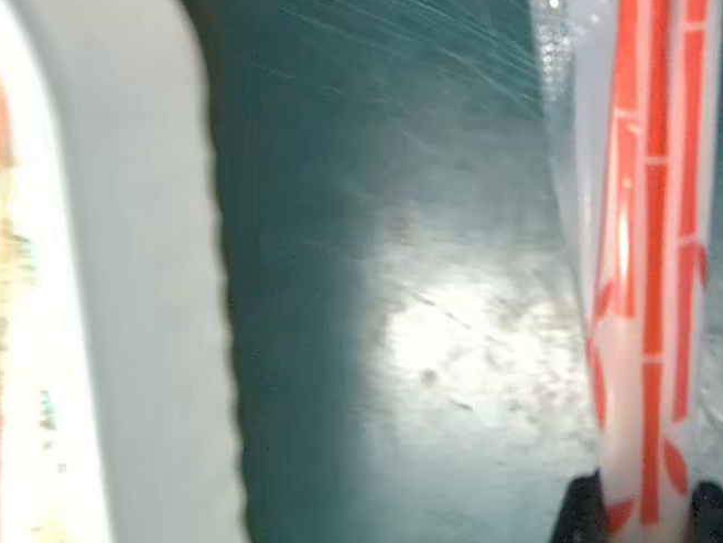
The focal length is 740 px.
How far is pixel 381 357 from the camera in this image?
0.219m

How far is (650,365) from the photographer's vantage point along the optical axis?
0.078m

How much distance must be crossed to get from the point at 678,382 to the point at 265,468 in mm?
177

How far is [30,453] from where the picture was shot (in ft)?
0.785

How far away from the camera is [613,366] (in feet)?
0.264

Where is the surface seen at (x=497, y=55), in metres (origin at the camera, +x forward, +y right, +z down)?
(0.178, 0.033, -0.049)

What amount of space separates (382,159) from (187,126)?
0.150ft

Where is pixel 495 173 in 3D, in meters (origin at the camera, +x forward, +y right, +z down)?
(0.189, 0.034, -0.023)

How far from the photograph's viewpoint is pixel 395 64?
18.9 centimetres

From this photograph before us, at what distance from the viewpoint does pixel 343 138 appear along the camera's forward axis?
20.1 cm

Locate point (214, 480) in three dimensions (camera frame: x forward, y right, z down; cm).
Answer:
(22.4, -3.2, 4.7)

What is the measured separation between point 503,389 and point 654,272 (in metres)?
0.138

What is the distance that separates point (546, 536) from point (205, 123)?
14.0 cm

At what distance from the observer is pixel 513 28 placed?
0.573 ft

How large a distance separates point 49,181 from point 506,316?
106mm

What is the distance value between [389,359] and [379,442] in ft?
0.078

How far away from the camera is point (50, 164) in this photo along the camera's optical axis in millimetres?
151

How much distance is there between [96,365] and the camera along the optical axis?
0.166 m
